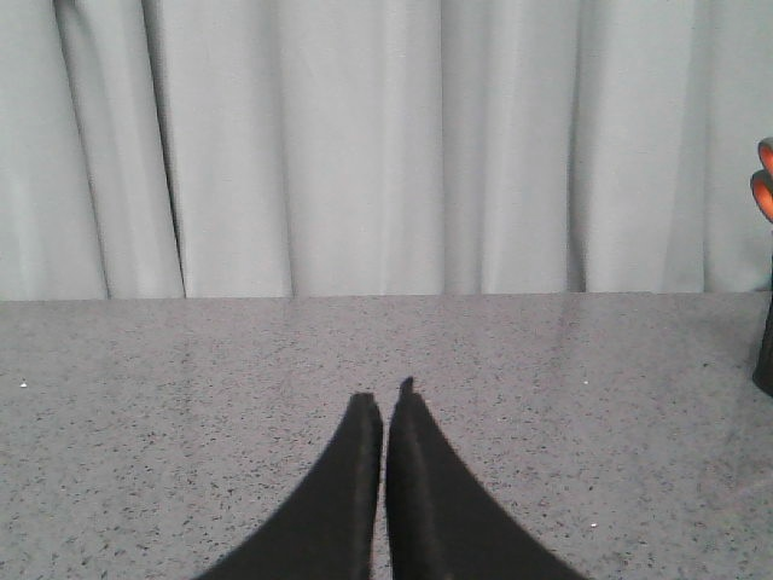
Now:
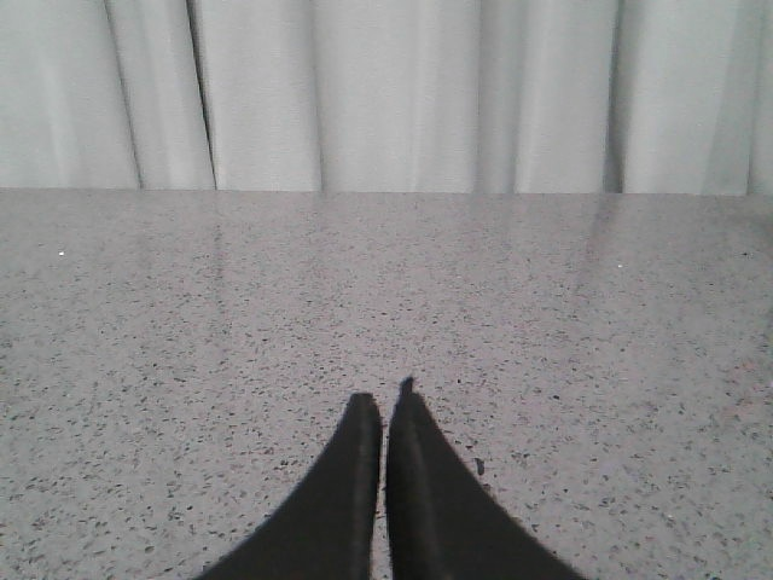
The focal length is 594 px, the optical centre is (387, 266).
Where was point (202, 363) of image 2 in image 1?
[165, 524]
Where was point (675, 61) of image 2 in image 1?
[628, 167]
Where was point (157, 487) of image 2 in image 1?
out of view
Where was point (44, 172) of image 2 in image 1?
[8, 285]
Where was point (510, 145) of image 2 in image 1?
[476, 246]
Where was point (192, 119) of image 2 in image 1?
[162, 230]
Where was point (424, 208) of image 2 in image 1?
[394, 314]
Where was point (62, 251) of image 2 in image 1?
[24, 382]
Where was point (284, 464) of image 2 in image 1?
out of view
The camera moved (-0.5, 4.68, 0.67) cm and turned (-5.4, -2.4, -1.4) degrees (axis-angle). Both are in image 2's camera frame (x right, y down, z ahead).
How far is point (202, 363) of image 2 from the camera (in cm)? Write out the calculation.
Match in image 1: (165, 524)
Lens distortion: small
Corrected for the turn = (165, 524) rotated by (5.4, 2.4, 1.4) degrees = (195, 452)
Shift in y = 452 - 363 = 89 px
Pixels from centre = 452 - 266 = 186 px
Depth = (focal length * move down - pixels from centre * move ahead) / shift = (594 * 4.68 - 186 * 0.67) / 89 = (2779.92 - 124.62) / 89 = 2655.3 / 89 = 29.8 cm
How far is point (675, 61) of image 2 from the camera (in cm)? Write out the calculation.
Match in image 1: (628, 167)
Lens distortion: small
Corrected for the turn = (628, 167) rotated by (5.4, 2.4, 1.4) degrees = (666, 112)
Shift in y = 112 - 61 = 51 px
Pixels from centre = 112 - 266 = -154 px
Depth = (focal length * move down - pixels from centre * move ahead) / shift = (594 * 4.68 - (-154) * 0.67) / 51 = (2779.92 - (-103.18)) / 51 = 2883.1 / 51 = 56.5 cm
